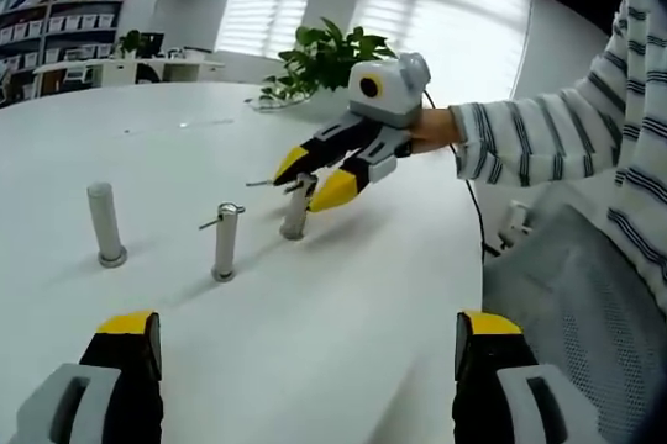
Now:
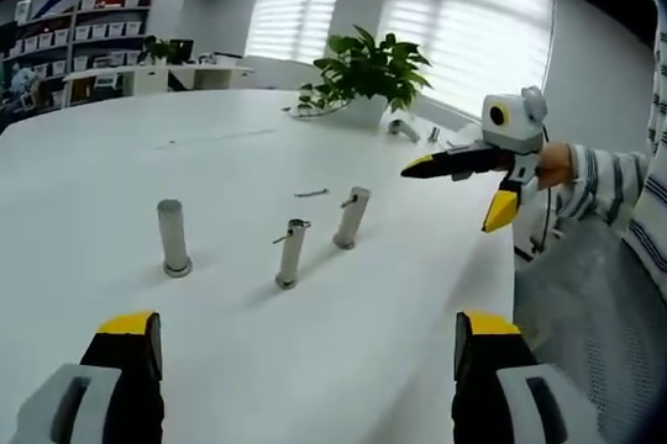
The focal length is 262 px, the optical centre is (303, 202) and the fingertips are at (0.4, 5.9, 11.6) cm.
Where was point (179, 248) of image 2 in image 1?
[112, 237]
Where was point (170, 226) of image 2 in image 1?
[100, 213]
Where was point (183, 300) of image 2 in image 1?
[116, 291]
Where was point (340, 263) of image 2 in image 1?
[286, 254]
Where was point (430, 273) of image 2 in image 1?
[391, 265]
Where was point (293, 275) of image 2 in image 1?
[230, 266]
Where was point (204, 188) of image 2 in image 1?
[151, 177]
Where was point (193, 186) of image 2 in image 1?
[141, 176]
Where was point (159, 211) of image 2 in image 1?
[89, 197]
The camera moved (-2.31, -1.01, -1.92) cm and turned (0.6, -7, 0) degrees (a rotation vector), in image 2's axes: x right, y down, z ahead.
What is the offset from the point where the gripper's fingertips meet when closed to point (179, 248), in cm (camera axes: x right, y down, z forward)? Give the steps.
In image 1: (112, 237)
Lens distortion: too large to triangulate
Depth by eye: about 18.9 cm
Right of the camera: about -9.8 cm
Down from the camera: about 3.6 cm
From the fingertips = (right, down, depth) - fingertips = (-9.8, 3.6, 18.9) - (0.4, 5.9, 11.6) = (-10.2, -2.3, 7.3) cm
Between the fingers? no
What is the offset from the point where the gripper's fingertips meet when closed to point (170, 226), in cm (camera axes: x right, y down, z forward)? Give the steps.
In image 1: (100, 213)
Lens distortion: too large to triangulate
Depth by eye: about 17.4 cm
Right of the camera: about -9.8 cm
Down from the camera: about 1.8 cm
From the fingertips = (right, down, depth) - fingertips = (-9.8, 1.8, 17.4) - (0.4, 5.9, 11.6) = (-10.2, -4.1, 5.8) cm
Between the fingers? no
